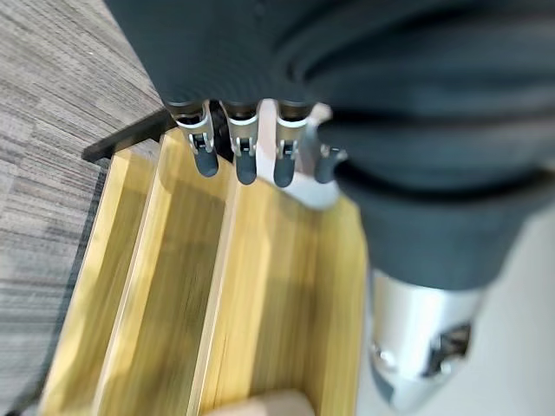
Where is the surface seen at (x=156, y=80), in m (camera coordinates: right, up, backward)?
(-0.036, 0.041, -0.077)

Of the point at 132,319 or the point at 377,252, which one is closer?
the point at 377,252

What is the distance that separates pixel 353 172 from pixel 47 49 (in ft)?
2.32

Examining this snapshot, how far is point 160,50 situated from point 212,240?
406 millimetres

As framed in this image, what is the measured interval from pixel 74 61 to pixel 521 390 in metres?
0.86

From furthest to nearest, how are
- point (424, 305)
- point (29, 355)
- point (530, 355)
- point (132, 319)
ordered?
point (29, 355) > point (132, 319) > point (530, 355) > point (424, 305)

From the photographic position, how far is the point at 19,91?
0.47m

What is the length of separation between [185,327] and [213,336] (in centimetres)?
18.4

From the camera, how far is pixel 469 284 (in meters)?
0.06

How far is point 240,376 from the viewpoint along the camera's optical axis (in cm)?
29.2

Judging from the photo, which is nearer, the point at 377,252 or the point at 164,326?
the point at 377,252

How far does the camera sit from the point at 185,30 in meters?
0.06

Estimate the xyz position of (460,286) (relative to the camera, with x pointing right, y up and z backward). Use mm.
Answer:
(38, -13, -58)

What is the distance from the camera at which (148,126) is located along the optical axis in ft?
1.30

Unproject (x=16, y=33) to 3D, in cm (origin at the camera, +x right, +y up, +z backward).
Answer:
(-47.3, 34.0, -45.9)

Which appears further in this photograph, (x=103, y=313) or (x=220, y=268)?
(x=103, y=313)

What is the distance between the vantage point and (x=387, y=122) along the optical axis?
0.166ft

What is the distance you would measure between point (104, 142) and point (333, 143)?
54.6 cm

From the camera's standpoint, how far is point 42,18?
48.8cm

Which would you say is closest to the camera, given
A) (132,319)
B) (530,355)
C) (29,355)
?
(530,355)

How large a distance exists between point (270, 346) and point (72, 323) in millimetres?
368

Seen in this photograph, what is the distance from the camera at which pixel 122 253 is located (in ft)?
1.69

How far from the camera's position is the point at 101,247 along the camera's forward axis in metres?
0.49
